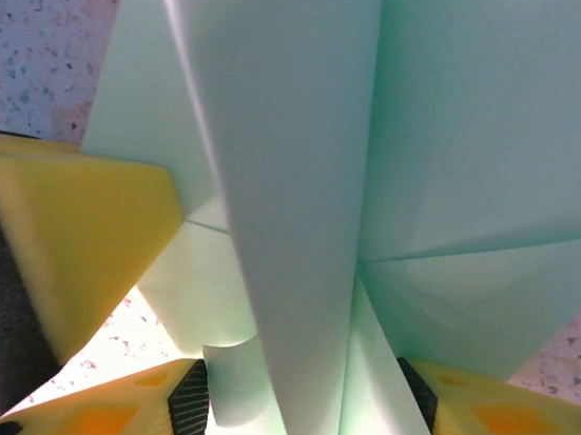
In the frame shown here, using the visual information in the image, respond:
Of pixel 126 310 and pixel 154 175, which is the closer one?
pixel 154 175

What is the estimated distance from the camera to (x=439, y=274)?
0.089m

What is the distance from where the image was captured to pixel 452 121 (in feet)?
0.264

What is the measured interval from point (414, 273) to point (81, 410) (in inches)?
2.72

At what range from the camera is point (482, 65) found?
77 millimetres

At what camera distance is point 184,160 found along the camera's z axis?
91mm

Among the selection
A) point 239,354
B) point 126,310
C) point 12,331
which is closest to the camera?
point 12,331

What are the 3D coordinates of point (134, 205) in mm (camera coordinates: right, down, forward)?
(-31, -2, 81)

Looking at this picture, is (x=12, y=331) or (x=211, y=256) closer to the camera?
(x=12, y=331)

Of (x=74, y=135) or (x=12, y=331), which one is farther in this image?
(x=74, y=135)

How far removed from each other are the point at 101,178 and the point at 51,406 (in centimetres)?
3.9

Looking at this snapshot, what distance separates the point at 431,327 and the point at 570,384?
0.098ft

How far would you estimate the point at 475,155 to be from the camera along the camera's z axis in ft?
0.265

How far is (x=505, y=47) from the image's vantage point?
0.075 meters

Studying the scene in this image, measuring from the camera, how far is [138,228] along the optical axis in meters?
0.083

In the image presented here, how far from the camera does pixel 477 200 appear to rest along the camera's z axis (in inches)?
3.25

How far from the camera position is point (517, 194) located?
80mm

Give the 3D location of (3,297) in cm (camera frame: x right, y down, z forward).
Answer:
(-4.4, 1.2, 6.2)

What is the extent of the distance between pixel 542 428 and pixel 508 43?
2.55 inches

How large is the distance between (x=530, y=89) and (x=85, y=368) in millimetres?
155

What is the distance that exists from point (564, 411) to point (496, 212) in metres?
0.037

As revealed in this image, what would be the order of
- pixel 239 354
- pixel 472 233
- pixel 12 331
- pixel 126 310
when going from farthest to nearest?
1. pixel 126 310
2. pixel 239 354
3. pixel 472 233
4. pixel 12 331

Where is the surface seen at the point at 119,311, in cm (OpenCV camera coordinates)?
(-5.4, 3.0, 12.9)
